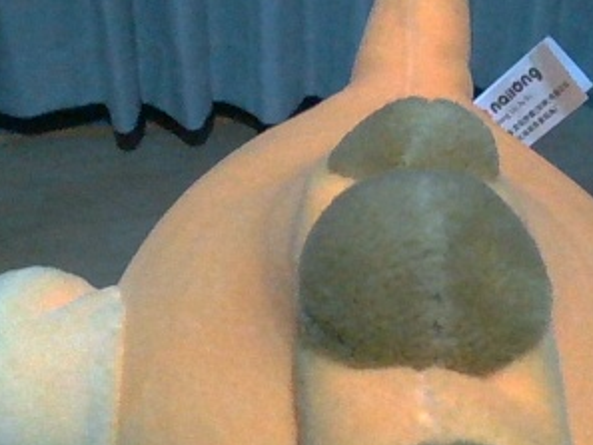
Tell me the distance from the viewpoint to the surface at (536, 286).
76 millimeters

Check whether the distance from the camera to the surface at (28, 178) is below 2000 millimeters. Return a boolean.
true

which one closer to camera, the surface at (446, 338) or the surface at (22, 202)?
the surface at (446, 338)

